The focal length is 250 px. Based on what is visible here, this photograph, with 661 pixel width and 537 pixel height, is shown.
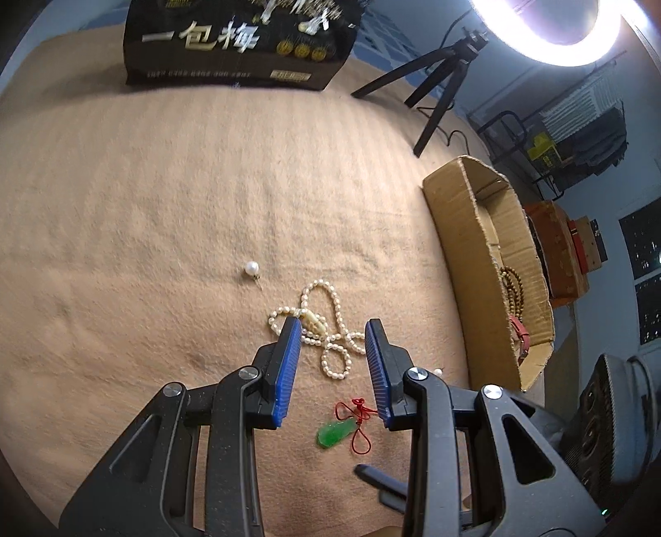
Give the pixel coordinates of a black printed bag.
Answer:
(240, 41)

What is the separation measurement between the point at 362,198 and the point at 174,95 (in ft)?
0.690

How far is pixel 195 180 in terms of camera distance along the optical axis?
158 mm

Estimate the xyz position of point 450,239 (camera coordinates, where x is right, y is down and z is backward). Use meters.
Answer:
(0.125, -0.022, -0.245)

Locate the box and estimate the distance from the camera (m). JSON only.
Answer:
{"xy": [467, 240], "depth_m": 0.223}

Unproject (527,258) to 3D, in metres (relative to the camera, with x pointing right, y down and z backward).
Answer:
(0.290, -0.003, -0.294)

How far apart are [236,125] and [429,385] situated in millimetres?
228

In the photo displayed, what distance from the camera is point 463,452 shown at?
0.192 meters

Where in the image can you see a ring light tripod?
(438, 79)

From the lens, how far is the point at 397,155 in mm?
285

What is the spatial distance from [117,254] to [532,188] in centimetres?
308.1

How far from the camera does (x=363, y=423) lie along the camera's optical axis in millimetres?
158

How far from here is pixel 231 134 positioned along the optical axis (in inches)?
7.25

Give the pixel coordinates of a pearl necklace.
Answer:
(329, 331)

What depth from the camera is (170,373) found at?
0.377 ft

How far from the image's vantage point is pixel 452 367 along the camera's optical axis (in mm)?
215

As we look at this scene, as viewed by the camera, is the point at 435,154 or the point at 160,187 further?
the point at 435,154

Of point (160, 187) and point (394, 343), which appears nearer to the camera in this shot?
point (160, 187)

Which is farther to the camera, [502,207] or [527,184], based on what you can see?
[527,184]

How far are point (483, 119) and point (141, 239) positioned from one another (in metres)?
2.453

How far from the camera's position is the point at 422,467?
0.041 m
